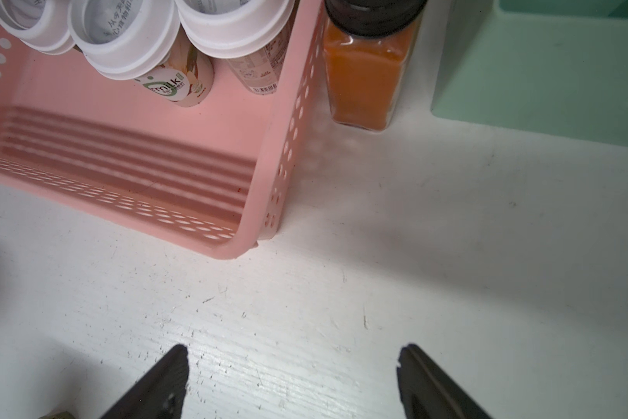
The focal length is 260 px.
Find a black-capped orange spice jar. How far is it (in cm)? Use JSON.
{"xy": [366, 70], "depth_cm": 13.3}
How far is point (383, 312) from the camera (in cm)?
18.2
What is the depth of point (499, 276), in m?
0.171
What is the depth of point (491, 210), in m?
0.176
